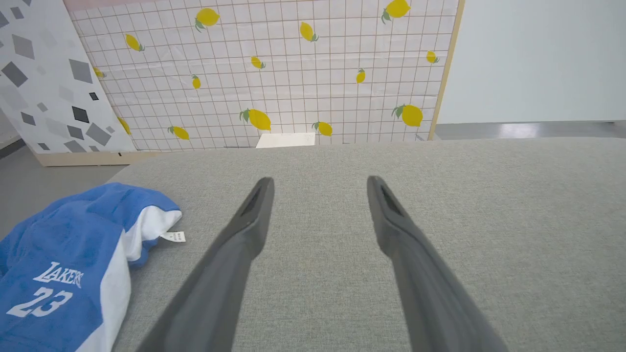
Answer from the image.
Question: i need the depth for the spot at [89, 237]
Answer in m. Just the number.
Answer: 0.207

Question: Is it more than 0.5 m from the camera to the spot at [479, 119]? Reply YES or NO.
Answer: YES.

Question: Has the spot at [358, 37] got more than 2 m of space between it and the camera? Reply YES or NO.
Answer: NO.

Question: Quick one: depth of the spot at [461, 113], in m? Just the number.
Answer: 1.081

